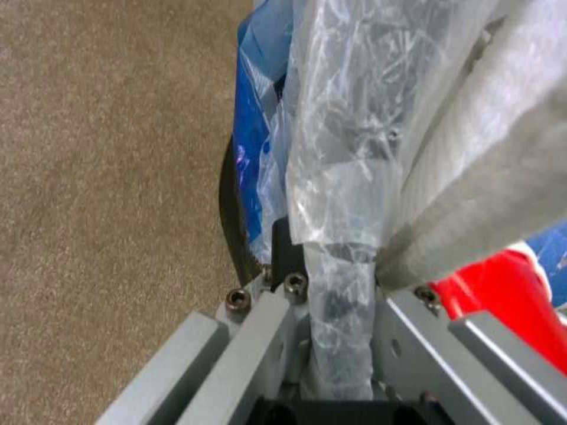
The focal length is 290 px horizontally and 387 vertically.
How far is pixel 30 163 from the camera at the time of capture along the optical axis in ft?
1.011

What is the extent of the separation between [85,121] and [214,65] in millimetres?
188

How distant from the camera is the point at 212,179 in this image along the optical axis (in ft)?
1.297

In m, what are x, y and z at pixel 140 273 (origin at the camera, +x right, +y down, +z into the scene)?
(-0.163, 0.051, 0.329)

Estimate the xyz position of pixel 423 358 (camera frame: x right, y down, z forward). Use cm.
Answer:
(3.6, 2.8, 7.4)

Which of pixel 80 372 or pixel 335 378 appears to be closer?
pixel 335 378

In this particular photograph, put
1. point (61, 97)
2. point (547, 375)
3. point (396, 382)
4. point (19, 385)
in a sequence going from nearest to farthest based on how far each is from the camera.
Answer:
point (547, 375) < point (396, 382) < point (19, 385) < point (61, 97)

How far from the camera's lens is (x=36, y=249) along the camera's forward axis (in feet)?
0.961

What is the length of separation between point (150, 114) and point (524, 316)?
0.399m

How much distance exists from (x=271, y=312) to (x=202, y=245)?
301 millimetres

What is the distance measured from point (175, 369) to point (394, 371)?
6.3 centimetres

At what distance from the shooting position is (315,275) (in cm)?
9.1

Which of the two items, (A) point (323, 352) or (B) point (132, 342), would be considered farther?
(B) point (132, 342)

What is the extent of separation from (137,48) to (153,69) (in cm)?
2.9

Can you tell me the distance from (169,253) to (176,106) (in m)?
0.156

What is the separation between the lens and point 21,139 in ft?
1.016

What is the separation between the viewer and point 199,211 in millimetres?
376

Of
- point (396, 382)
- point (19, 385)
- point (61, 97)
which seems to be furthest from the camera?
point (61, 97)

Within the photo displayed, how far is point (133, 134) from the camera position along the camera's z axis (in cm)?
36.1

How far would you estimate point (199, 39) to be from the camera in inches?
17.32

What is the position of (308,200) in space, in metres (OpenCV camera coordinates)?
(0.008, -0.003, 0.092)

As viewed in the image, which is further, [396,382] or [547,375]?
[396,382]

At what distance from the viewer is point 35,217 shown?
0.298 metres
